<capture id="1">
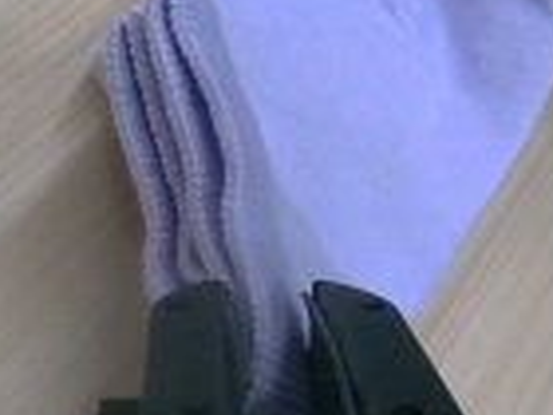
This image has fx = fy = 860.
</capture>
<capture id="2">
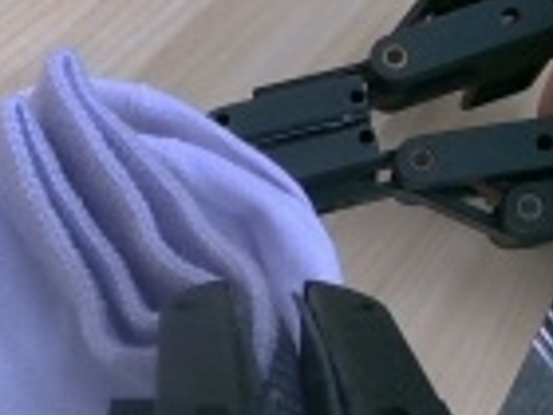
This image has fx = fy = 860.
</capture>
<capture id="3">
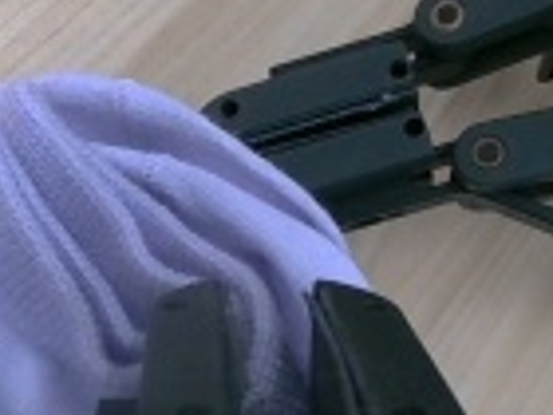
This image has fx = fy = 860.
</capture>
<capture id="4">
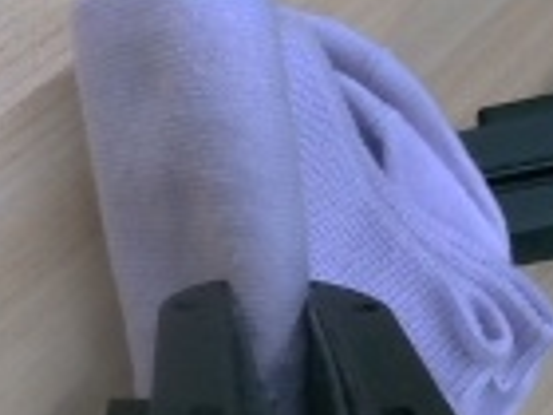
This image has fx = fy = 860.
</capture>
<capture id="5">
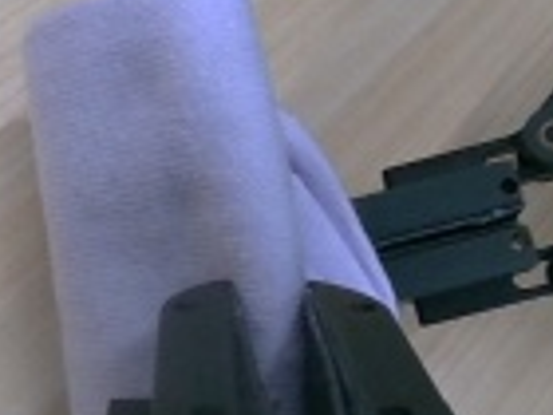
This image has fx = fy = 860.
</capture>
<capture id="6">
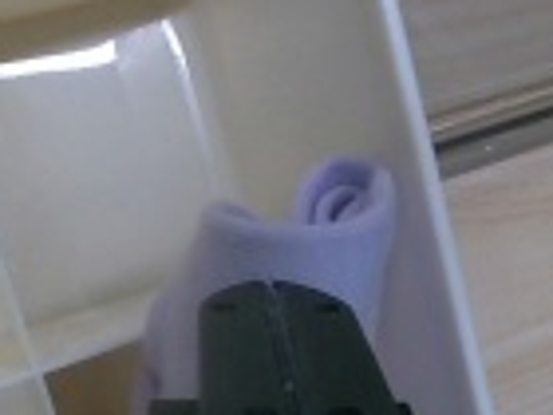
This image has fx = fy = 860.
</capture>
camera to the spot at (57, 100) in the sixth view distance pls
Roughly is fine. Close to 0.18 m.
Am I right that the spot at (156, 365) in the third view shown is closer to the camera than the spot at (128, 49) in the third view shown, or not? Yes
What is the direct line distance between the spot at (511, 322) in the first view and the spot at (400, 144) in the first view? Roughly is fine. Looks like 0.06 m.
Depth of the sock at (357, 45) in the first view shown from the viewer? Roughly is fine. Roughly 0.20 m from the viewpoint.
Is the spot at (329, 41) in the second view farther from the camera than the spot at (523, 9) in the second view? Yes
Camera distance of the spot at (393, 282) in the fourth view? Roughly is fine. Looks like 0.11 m.
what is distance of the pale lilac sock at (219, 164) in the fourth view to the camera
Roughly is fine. Around 0.09 m.
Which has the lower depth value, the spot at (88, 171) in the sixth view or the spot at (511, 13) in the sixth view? The spot at (88, 171) in the sixth view, by the look of it.
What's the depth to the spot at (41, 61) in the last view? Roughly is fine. Roughly 0.18 m.
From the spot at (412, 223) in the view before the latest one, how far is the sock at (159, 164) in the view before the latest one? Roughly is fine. About 0.07 m.
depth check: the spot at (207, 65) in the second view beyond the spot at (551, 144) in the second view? Yes
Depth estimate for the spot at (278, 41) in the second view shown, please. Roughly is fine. 0.22 m from the camera.
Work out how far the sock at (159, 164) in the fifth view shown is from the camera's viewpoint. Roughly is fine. About 0.10 m.
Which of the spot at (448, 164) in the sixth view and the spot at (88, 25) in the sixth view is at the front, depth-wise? Closer: the spot at (88, 25) in the sixth view
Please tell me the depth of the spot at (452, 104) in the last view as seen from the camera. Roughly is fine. 0.21 m from the camera.
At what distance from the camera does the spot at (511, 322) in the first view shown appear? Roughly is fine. Somewhere near 0.22 m.
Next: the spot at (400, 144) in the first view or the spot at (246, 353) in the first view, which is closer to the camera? The spot at (246, 353) in the first view, I think.
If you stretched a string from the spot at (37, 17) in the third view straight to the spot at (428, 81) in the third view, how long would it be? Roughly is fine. Around 0.07 m.
